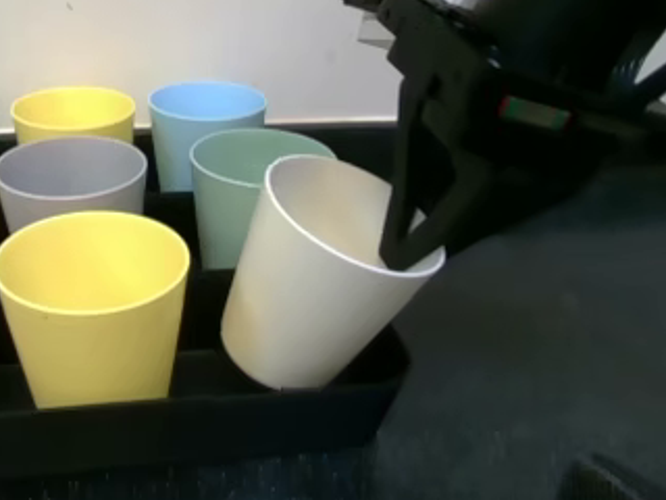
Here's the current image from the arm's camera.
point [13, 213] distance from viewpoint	30cm
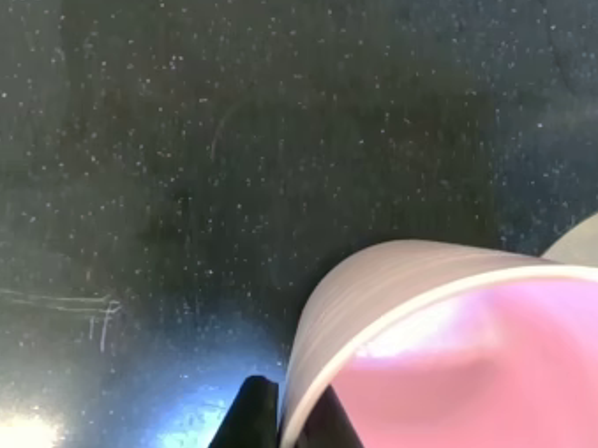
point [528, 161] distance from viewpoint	17cm
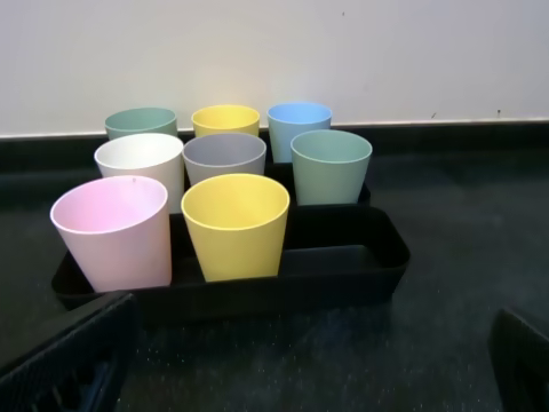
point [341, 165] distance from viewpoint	32cm
